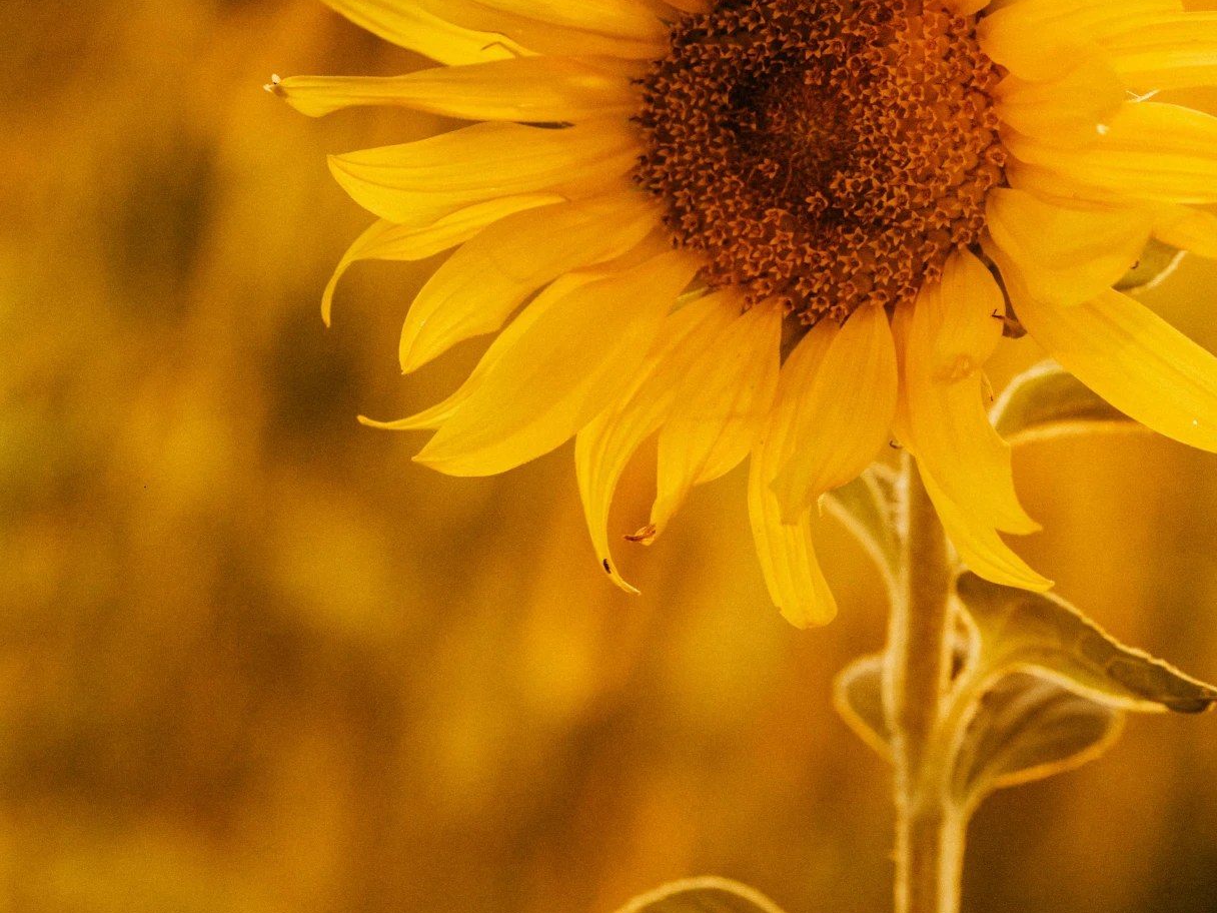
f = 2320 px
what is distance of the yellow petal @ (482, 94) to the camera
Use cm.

About 31.2 cm

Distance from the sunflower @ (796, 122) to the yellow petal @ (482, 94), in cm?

About 4.2 cm

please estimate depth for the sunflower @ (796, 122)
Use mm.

About 311 mm

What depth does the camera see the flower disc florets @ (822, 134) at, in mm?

About 309 mm

